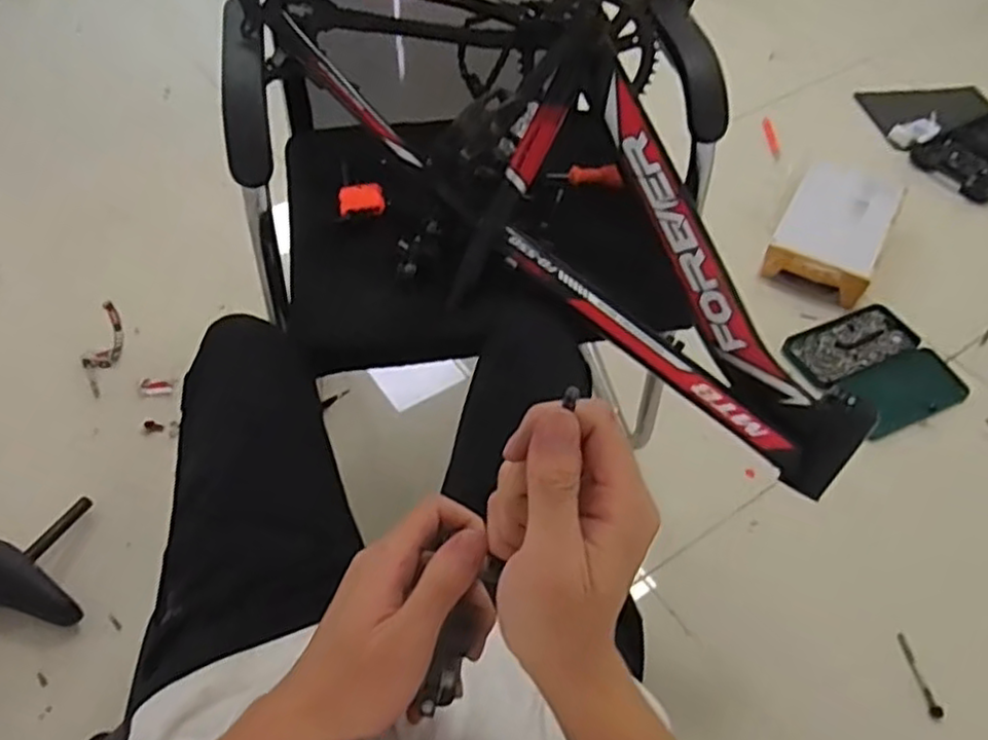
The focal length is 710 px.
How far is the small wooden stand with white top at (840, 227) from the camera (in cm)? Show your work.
Edges: (891, 182), (841, 307)
True size ≈ 28.6 cm
Size in the image = √((891 - 841)² + (307 - 182)²) = 135 px
Depth = focal length × true size / size in the image = 710 × 28.6 / 135 = 150.4 cm
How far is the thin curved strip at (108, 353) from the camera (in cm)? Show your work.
Edges: (118, 311), (89, 387)
True size ≈ 16.1 cm
Size in the image = √((118 - 89)² + (387 - 311)²) = 81 px
Depth = focal length × true size / size in the image = 710 × 16.1 / 81 = 141.1 cm
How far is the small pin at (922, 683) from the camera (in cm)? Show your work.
Edges: (896, 635), (941, 720)
True size ≈ 13.8 cm
Size in the image = √((941 - 896)² + (720 - 635)²) = 96 px
Depth = focal length × true size / size in the image = 710 × 13.8 / 96 = 102.1 cm
